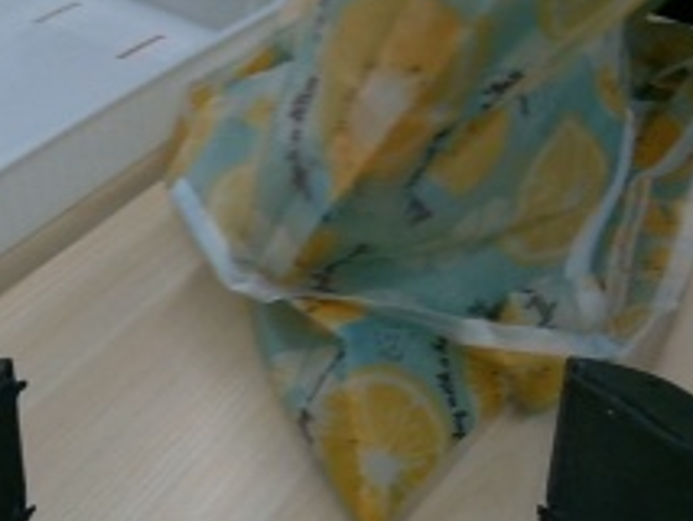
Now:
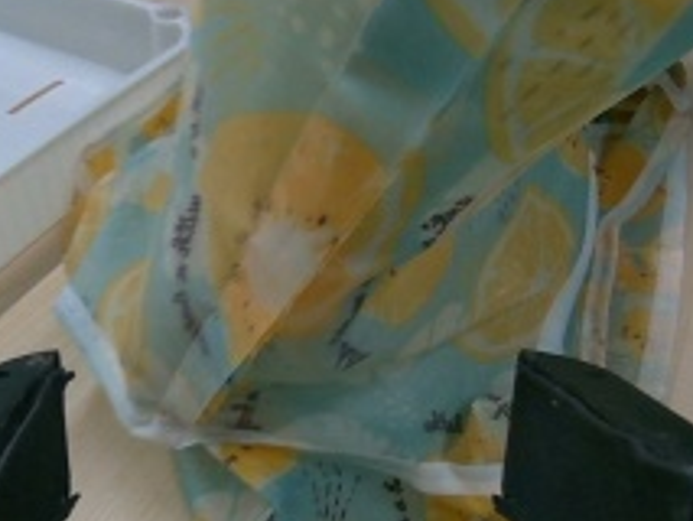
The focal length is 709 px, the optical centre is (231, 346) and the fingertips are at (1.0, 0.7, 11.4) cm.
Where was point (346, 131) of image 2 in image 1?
[438, 1]
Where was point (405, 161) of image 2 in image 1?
[477, 22]
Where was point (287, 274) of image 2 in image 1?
[385, 113]
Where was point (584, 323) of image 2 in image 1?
[611, 255]
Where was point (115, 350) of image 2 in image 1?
[219, 227]
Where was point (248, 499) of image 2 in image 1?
[320, 352]
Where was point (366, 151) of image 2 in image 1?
[450, 15]
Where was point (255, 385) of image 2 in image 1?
[337, 249]
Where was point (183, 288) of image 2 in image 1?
[296, 147]
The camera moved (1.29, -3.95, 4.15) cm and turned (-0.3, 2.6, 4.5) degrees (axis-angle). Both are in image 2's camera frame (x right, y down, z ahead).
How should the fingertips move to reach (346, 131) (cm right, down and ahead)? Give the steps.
Match in image 1: (438, 1)
Lens distortion: small
With the camera's turn undone = (438, 1) rotated by (0.3, -2.6, -4.5) degrees = (377, -14)
Shift in y = -14 - 131 = -145 px
Pixels from centre = -14 - 346 = -360 px
Depth = (focal length × move down - pixels from centre × move ahead) / shift = (709 × (-3.95) - (-360) × 4.15) / (-145) = (-2800.55 - (-1494)) / (-145) = -1306.55 / (-145) = 9.0 cm
Right of the camera = (x - centre x) × depth / focal length = (346 - 231) × 9.0 / 709 = 1.5 cm
Down from the camera = (y - centre y) × depth / focal length = (131 - 346) × 9.0 / 709 = -2.7 cm
Offset = (right, down, depth) - fingertips = (1.5, -2.7, 9.0) - (1.0, 0.7, 11.4) = (0.5, -3.4, -2.4) cm
If I closed now, would that point be between the fingertips? no
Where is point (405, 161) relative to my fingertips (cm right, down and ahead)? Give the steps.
Match in image 1: (477, 22)
Lens distortion: small
With the camera's turn undone = (477, 22) rotated by (0.3, -2.6, -4.5) degrees = (416, 5)
Shift in y = 5 - 161 = -156 px
Pixels from centre = 5 - 346 = -341 px
Depth = (focal length × move down - pixels from centre × move ahead) / shift = (709 × (-3.95) - (-341) × 4.15) / (-156) = (-2800.55 - (-1415.15)) / (-156) = -1385.4 / (-156) = 8.9 cm
Right of the camera = (x - centre x) × depth / focal length = (405 - 231) × 8.9 / 709 = 2.2 cm
Down from the camera = (y - centre y) × depth / focal length = (161 - 346) × 8.9 / 709 = -2.3 cm
Offset = (right, down, depth) - fingertips = (2.2, -2.3, 8.9) - (1.0, 0.7, 11.4) = (1.2, -3.0, -2.5) cm
If I closed now, would that point be between the fingertips? no
